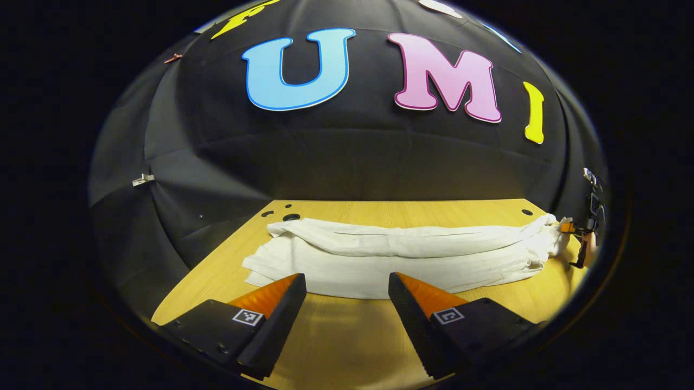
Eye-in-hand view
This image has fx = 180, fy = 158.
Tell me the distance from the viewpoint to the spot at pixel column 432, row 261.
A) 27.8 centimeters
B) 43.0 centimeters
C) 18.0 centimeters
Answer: A
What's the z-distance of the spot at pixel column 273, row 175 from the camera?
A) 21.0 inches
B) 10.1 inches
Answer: A
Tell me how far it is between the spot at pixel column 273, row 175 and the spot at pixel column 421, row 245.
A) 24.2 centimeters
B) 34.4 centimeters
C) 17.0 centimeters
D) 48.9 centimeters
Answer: D
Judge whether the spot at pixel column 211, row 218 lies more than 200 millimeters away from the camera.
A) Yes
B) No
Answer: A
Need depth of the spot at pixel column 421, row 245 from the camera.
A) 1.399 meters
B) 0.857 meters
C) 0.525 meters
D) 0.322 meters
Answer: D
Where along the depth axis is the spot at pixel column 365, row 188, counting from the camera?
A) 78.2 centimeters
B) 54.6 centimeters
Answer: B
